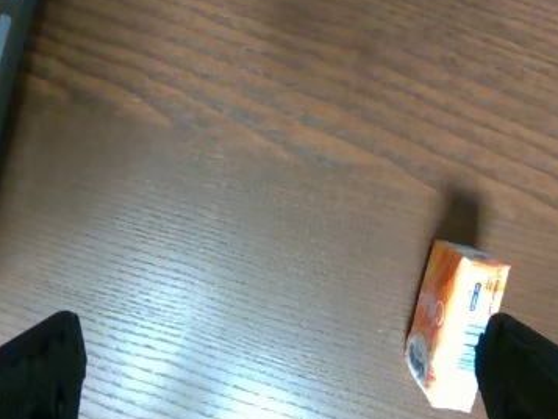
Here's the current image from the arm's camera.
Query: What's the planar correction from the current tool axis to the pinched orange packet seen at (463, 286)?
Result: Right: 9.0 cm; down: 8.9 cm.
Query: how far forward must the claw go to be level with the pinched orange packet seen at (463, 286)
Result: 12.2 cm.
